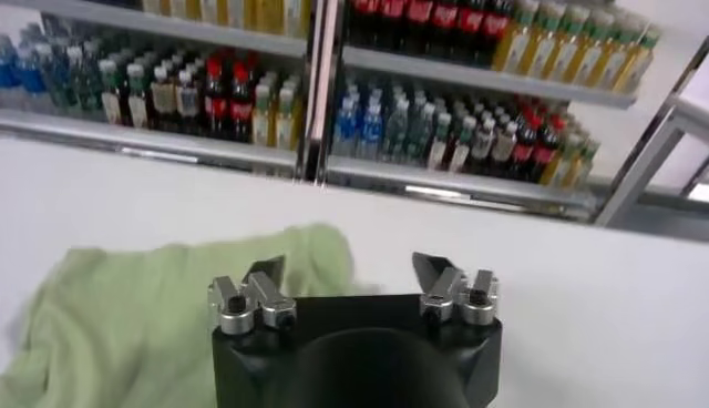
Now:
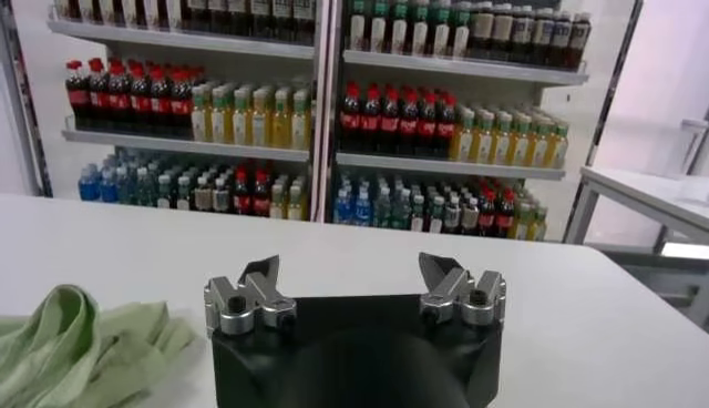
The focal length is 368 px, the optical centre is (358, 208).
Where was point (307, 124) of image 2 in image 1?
[305, 2]
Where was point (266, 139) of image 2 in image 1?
[247, 18]
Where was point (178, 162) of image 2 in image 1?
[130, 43]
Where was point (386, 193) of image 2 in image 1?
[403, 108]
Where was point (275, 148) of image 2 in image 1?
[260, 32]
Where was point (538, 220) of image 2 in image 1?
[585, 156]
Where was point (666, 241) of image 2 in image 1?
[697, 182]
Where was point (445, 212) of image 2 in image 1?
[475, 138]
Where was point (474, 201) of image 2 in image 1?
[513, 127]
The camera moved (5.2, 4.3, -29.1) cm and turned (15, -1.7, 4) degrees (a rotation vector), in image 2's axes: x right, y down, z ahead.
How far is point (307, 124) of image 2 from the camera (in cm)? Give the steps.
In image 1: (305, 2)
Lens distortion: small
Corrected for the turn = (305, 2) rotated by (-15, 1.7, -4) degrees = (311, 118)
Parallax in y = 118 − 124 = -6 px, too small to triangulate
Depth by eye ≈ 137.5 cm
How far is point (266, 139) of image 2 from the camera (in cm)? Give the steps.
In image 1: (247, 18)
Lens distortion: small
Corrected for the turn = (247, 18) rotated by (-15, 1.7, -4) degrees = (259, 135)
Parallax in x = 259 − 266 = -7 px, too small to triangulate
Depth by eye ≈ 138.3 cm
